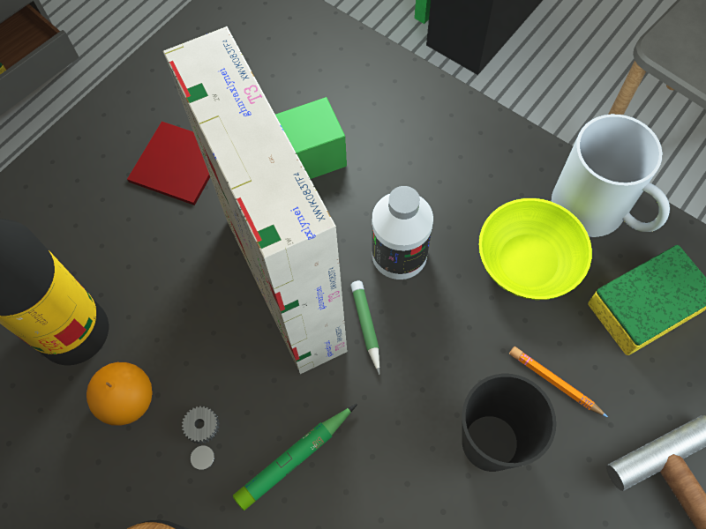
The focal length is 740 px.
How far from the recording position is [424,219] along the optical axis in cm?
73.1

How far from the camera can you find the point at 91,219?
849 mm

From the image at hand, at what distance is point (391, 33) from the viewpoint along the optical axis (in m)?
1.948

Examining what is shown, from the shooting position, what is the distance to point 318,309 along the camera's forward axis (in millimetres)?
633

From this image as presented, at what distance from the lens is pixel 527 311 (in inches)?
31.17

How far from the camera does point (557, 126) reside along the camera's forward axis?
181.8cm

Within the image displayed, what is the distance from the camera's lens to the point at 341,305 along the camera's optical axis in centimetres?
65.2

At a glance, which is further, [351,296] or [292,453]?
[351,296]

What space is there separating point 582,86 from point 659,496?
53.79 inches

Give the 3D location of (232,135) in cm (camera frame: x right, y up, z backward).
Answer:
(-8.9, 9.6, -54.6)

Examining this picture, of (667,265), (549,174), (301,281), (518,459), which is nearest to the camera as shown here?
(301,281)

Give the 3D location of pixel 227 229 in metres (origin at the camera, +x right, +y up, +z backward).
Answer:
(-0.143, 0.040, -0.840)

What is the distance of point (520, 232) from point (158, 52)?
512mm

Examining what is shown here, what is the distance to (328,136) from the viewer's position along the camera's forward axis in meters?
0.813

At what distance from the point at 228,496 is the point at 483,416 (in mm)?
264

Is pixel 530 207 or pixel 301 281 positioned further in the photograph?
pixel 530 207

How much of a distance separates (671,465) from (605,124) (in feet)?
1.133

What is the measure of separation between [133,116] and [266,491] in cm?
48.3

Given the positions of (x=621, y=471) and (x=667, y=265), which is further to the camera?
(x=667, y=265)

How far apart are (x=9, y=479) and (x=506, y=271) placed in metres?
0.554

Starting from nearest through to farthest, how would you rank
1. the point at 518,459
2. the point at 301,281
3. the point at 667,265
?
the point at 301,281
the point at 518,459
the point at 667,265

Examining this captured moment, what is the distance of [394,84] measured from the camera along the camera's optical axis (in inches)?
36.18

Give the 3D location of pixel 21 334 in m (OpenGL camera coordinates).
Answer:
(-0.309, -0.065, -0.688)
